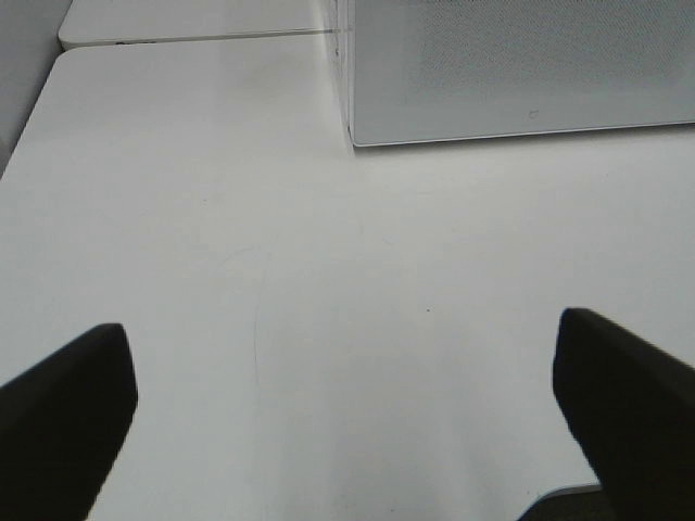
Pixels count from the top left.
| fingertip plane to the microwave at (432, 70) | 14.7 in. |
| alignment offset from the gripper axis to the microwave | 3.1 in right, 1.7 in up. |
